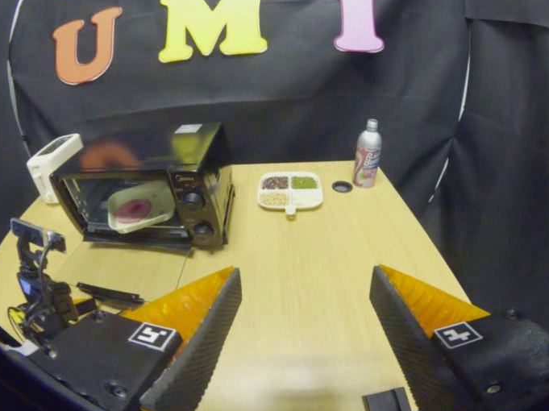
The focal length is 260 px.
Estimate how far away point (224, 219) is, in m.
0.48
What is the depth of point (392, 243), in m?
0.48
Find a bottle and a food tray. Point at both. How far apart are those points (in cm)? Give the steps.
Bottle: pixel (368, 143), depth ≈ 62.3 cm
Food tray: pixel (286, 197), depth ≈ 60.5 cm
Difference across the image ≈ 25.0 cm
Depth difference = 62.3 - 60.5 = 1.8 cm
Straight-line distance = √(difference across the image² + depth difference²) = √(25.0² + 1.8²) = 25.1 cm
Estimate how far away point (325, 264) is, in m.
0.43
